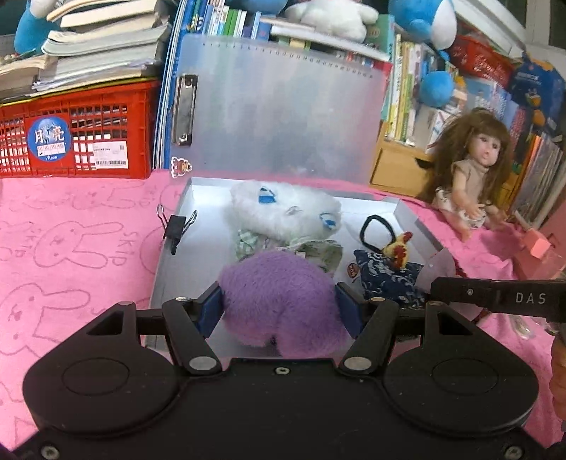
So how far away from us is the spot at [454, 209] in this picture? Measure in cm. 39.4 centimeters
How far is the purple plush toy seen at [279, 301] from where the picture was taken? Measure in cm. 12.9 centimeters
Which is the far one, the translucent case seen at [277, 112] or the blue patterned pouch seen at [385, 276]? the translucent case
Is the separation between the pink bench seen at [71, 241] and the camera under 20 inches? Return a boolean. true
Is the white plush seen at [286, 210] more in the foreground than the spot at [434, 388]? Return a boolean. false
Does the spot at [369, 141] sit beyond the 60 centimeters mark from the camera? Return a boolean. false
